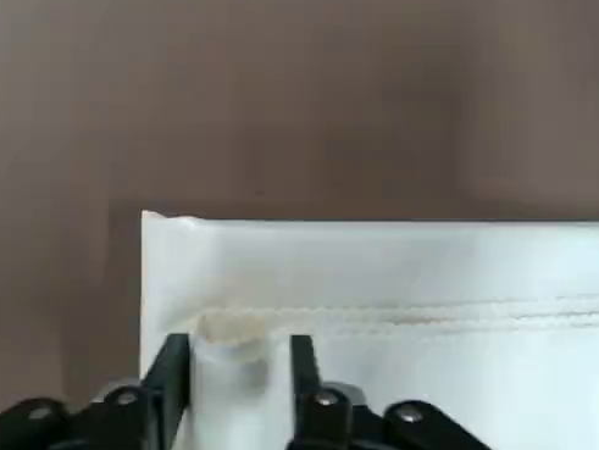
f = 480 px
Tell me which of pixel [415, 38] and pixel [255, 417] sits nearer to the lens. pixel [255, 417]
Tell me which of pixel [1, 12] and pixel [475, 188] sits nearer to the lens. pixel [1, 12]
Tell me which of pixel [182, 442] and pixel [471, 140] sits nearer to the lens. pixel [182, 442]
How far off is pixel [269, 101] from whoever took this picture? 0.19m
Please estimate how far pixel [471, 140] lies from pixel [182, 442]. 0.17m
